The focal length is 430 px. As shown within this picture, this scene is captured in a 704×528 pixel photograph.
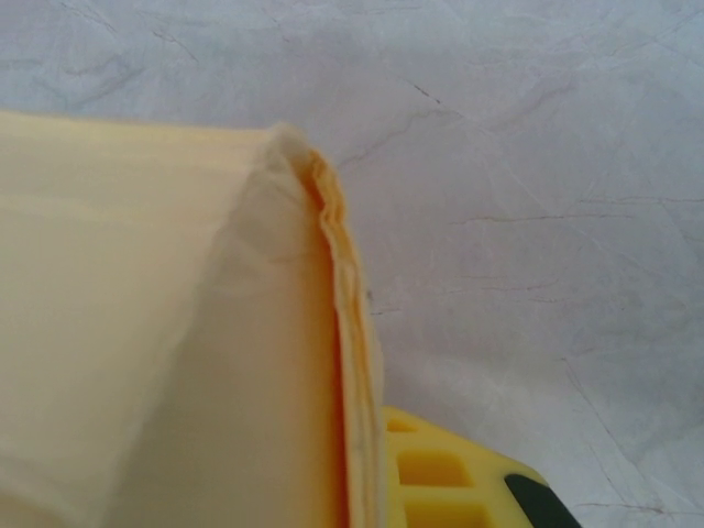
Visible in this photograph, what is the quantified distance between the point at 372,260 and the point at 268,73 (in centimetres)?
13.2

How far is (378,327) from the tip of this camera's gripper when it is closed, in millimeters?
104

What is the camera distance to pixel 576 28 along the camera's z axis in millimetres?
203

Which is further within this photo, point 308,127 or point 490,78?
point 308,127

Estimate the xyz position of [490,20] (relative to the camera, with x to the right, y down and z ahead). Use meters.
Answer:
(0.073, -0.124, 0.217)

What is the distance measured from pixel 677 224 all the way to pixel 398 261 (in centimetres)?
11.3

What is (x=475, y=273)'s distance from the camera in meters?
0.19

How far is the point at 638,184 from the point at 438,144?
8.7cm

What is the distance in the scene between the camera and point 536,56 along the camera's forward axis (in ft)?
0.67

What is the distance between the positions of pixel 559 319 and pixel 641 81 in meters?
0.11

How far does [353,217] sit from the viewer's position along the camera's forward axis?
0.21m

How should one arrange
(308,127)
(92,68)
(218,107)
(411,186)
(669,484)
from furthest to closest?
(92,68)
(218,107)
(308,127)
(411,186)
(669,484)

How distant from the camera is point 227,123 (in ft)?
0.82

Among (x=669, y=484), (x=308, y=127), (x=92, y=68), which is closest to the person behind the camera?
(x=669, y=484)

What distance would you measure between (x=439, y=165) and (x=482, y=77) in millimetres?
50

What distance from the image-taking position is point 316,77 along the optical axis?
0.24 meters

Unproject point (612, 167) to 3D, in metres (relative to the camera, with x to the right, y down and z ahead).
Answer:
(0.113, -0.042, 0.183)

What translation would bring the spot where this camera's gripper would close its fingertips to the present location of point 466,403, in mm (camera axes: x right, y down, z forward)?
(48, 22, 85)

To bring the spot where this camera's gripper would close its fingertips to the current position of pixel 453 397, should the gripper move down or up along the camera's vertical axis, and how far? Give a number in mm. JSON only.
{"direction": "down", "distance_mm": 20}

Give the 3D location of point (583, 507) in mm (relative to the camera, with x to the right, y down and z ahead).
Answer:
(87, 90, 158)

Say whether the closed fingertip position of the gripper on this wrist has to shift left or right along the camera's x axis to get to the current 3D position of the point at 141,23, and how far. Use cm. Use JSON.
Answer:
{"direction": "left", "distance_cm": 14.3}

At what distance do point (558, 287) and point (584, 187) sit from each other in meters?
0.05

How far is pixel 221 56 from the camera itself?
0.869ft

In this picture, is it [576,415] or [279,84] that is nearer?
[576,415]

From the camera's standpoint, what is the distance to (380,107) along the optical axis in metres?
0.22

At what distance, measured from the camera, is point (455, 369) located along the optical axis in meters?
0.18

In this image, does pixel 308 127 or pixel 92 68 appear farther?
pixel 92 68
